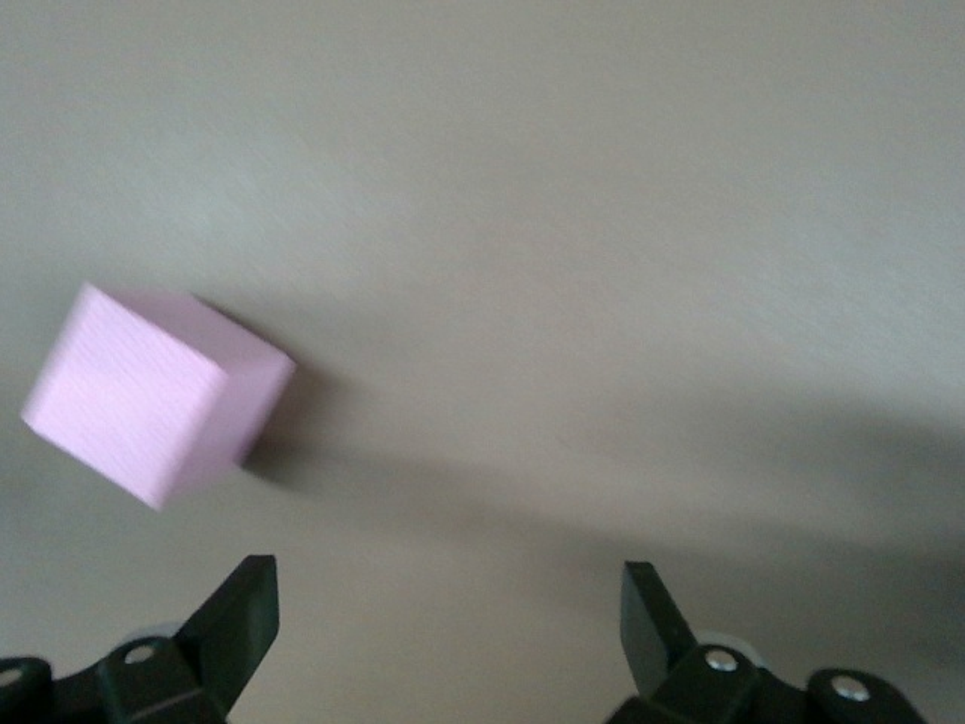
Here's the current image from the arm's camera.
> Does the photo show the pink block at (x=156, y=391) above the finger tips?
yes
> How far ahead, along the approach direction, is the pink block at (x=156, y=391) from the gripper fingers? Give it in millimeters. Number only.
53
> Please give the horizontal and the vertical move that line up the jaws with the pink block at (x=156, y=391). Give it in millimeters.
left 111, up 49
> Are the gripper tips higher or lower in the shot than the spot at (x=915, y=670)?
higher
